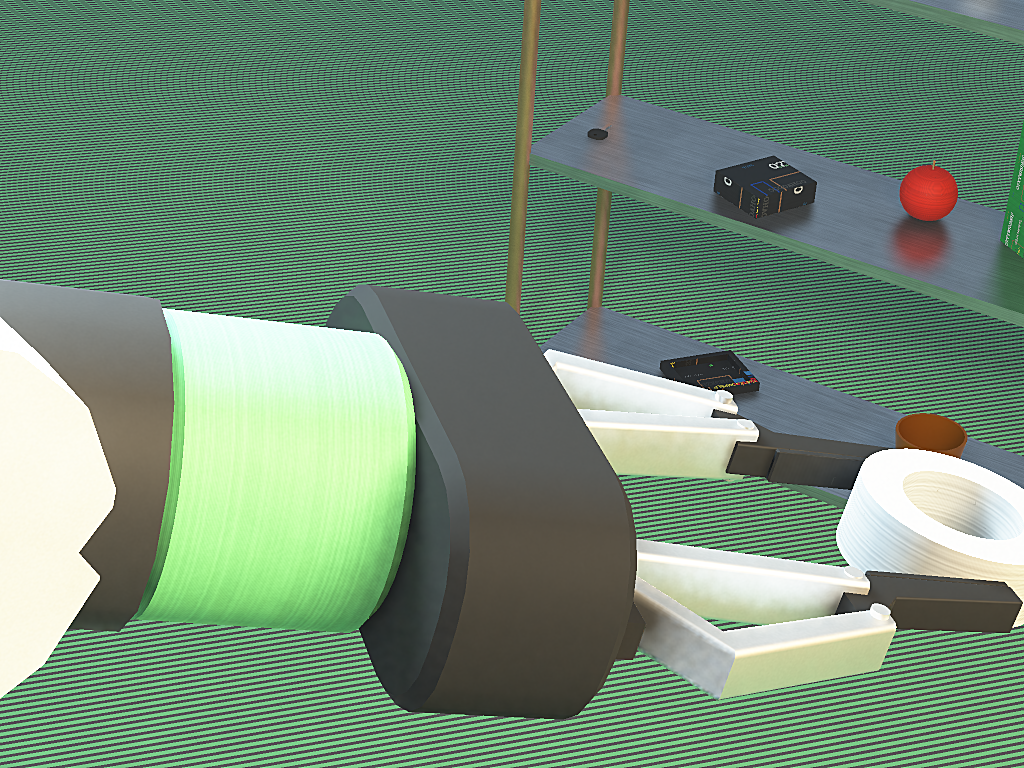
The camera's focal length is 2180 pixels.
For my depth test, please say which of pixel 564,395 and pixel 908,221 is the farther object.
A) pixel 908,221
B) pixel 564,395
A
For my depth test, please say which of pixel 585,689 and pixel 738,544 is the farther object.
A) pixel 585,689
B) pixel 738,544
B
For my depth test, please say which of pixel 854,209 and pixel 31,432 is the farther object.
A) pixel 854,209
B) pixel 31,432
A
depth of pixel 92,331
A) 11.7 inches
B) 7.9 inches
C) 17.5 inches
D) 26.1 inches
C
